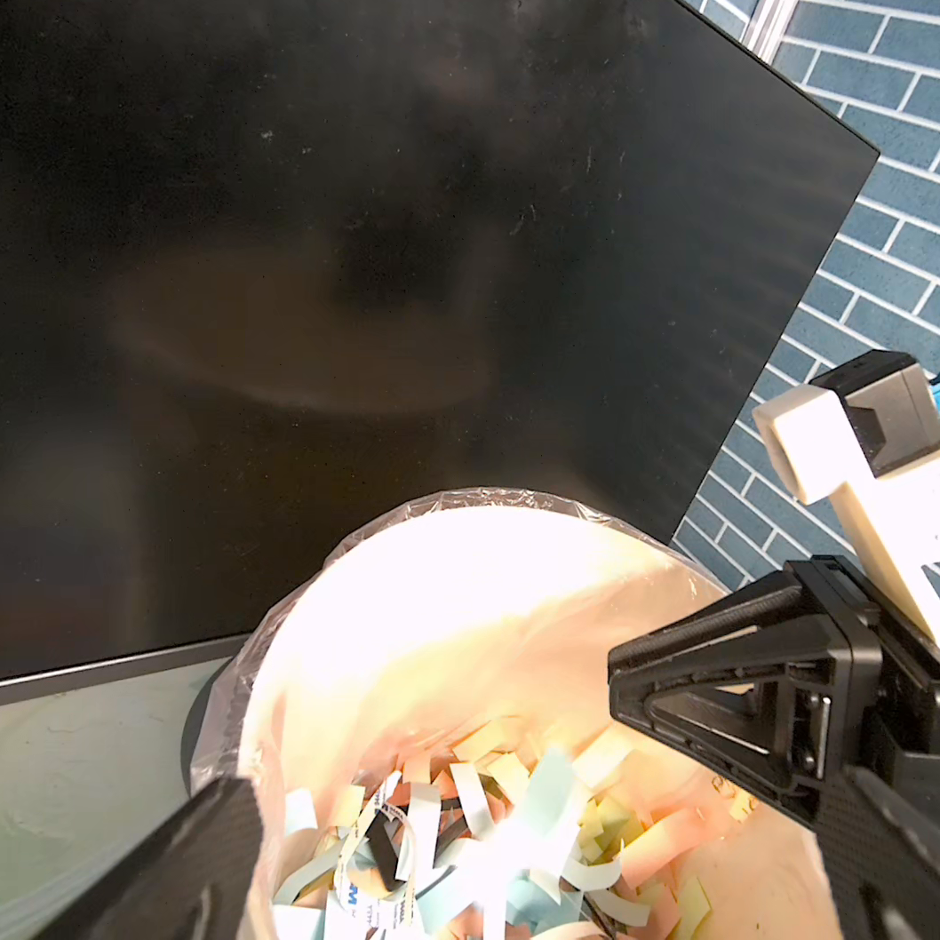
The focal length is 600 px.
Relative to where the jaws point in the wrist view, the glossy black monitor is 5.9 cm up.
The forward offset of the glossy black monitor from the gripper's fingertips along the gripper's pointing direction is 17.7 cm.
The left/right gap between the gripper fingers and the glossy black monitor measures 11.4 cm to the left.
